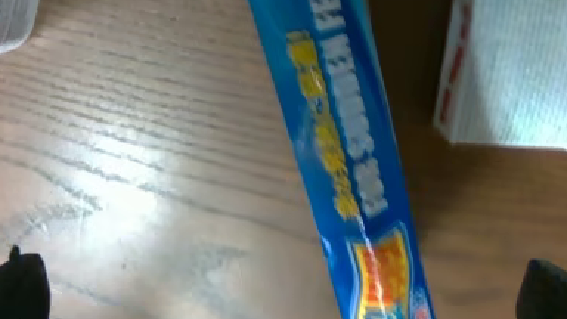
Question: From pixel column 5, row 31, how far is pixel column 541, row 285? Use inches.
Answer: About 7 in

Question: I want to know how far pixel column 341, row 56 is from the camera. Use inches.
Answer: About 4 in

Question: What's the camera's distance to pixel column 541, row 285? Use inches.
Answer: About 4 in

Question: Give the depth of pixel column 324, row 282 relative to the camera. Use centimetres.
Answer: About 24 cm

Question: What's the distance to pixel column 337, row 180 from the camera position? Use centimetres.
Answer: About 10 cm

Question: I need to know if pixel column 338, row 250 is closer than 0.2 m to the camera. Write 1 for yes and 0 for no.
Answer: 1

